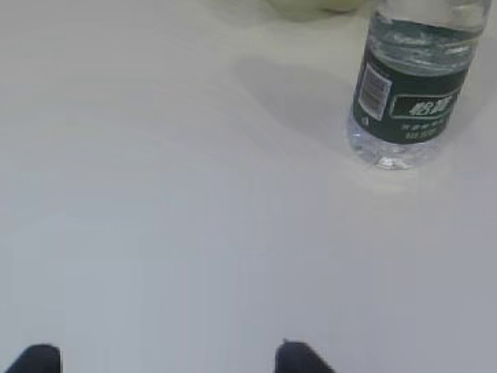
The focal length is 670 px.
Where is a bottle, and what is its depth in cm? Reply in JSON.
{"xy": [434, 0], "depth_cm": 34.3}
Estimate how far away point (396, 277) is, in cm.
38.7
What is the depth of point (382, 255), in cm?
39.6
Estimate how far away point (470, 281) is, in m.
0.383
